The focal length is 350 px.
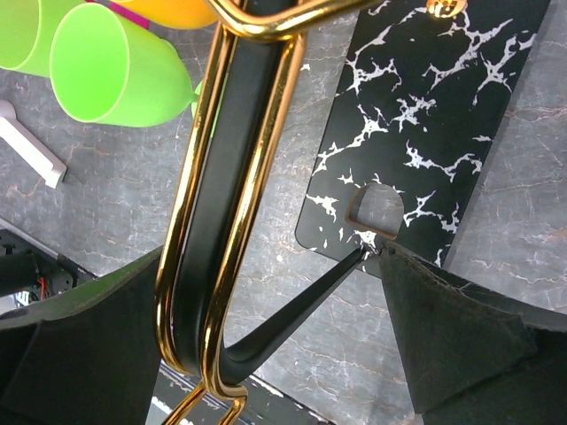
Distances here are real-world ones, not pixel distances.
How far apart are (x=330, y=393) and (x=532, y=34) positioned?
0.378 metres

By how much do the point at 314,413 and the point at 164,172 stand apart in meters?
0.338

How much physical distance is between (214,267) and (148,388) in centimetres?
5.9

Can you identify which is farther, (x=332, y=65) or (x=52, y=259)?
(x=52, y=259)

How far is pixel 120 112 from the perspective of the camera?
250 mm

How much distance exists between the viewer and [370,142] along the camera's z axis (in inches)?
12.37

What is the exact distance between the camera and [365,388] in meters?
0.359

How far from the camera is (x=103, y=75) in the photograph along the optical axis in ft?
0.954

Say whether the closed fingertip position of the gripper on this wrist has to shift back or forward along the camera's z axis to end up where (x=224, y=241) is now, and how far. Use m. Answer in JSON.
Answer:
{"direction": "back", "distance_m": 0.065}

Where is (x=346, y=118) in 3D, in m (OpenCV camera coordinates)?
(0.059, -0.089, 0.321)

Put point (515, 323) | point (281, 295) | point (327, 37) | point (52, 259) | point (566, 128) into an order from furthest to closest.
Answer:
point (52, 259) > point (281, 295) > point (327, 37) > point (566, 128) > point (515, 323)

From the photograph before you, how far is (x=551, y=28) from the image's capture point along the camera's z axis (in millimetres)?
268

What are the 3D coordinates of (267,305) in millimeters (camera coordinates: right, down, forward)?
(-19, 106, 397)

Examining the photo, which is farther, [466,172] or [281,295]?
[281,295]

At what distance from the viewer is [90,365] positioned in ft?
0.260

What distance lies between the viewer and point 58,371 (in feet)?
0.223

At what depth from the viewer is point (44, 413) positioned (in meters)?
0.069

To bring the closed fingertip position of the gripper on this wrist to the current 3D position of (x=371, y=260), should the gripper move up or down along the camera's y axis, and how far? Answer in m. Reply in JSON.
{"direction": "down", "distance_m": 0.028}

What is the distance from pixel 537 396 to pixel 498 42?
292mm

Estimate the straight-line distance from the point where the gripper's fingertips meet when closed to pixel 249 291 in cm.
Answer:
26.9

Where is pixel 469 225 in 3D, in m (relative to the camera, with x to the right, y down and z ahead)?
(0.164, 0.010, 0.304)

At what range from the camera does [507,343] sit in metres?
0.066

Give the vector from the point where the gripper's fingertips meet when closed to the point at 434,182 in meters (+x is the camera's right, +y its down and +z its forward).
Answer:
(0.131, -0.043, 0.146)

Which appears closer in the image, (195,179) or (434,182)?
(195,179)

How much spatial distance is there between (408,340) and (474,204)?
0.228 metres

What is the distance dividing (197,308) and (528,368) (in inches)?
2.81

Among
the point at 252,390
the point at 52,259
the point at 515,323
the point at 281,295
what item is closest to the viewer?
the point at 515,323
